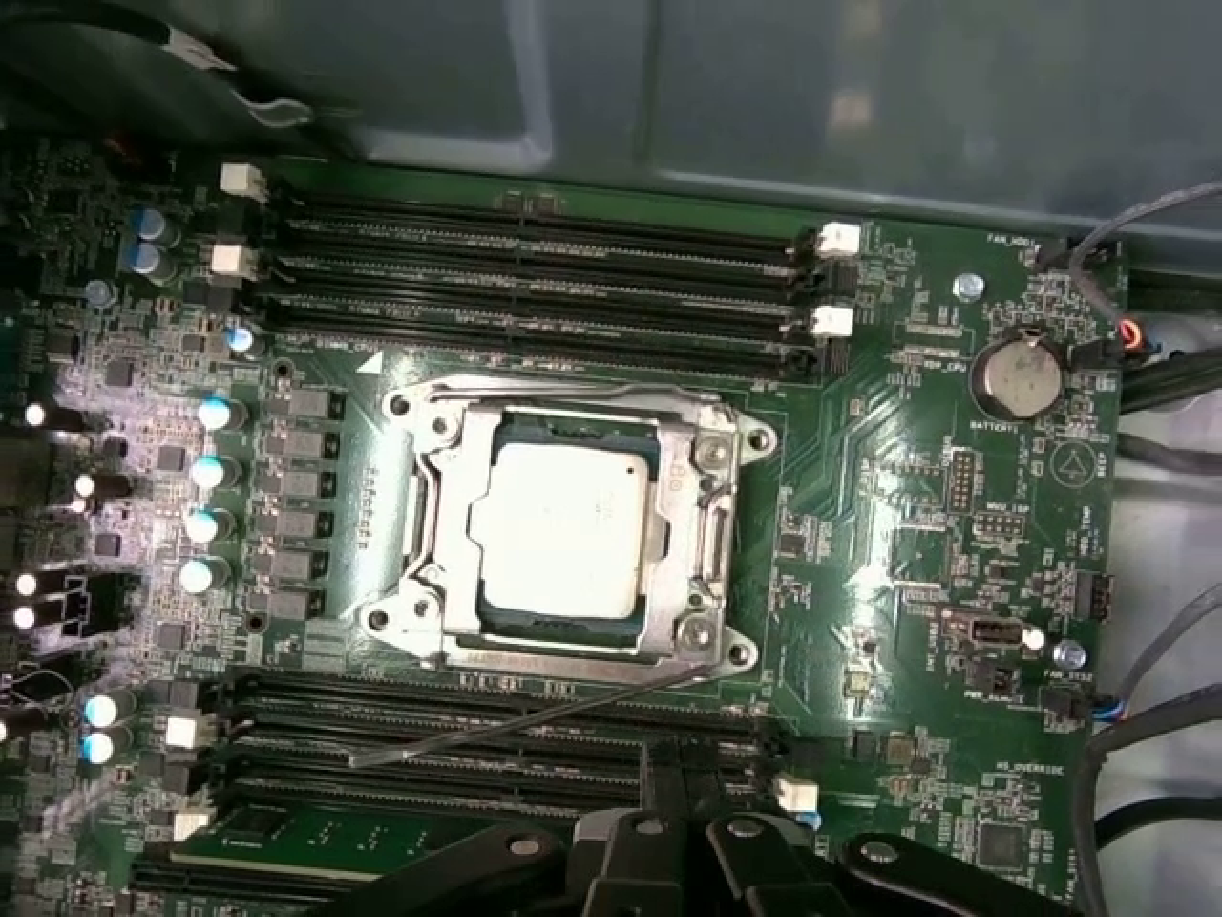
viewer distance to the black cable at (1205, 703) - 157 mm
